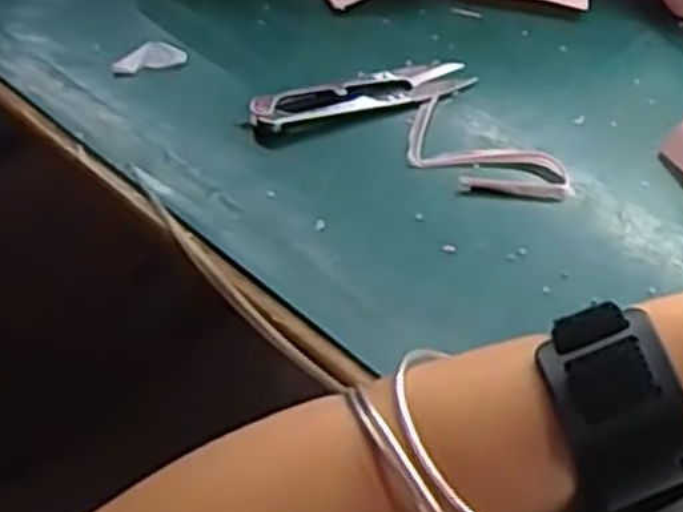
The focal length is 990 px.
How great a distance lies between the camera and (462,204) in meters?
0.40

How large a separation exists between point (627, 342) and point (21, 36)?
307 millimetres

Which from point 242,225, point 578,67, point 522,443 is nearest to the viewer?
point 522,443

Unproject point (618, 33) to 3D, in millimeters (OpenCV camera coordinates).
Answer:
(140, -112, 479)

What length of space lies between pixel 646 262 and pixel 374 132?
0.13 m

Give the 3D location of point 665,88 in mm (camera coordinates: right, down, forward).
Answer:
(154, -80, 453)

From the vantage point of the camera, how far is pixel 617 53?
46.9 cm

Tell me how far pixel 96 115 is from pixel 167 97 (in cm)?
3.0

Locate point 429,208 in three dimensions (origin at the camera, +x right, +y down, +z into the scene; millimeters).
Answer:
(36, -20, 396)

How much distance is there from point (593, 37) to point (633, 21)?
0.03 m

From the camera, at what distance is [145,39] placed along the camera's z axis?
0.46m

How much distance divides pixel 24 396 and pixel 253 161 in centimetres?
105.8

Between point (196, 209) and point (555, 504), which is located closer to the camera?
point (555, 504)

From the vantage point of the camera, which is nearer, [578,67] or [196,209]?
[196,209]

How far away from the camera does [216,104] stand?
1.419 feet

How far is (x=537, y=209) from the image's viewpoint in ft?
1.31

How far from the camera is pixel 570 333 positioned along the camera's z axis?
0.944 ft

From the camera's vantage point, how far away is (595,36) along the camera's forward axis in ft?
1.56

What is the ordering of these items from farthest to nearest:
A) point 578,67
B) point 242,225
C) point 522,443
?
point 578,67 > point 242,225 > point 522,443

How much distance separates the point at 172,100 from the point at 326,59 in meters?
0.07

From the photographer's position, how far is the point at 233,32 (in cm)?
46.6

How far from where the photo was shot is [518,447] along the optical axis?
0.28 m
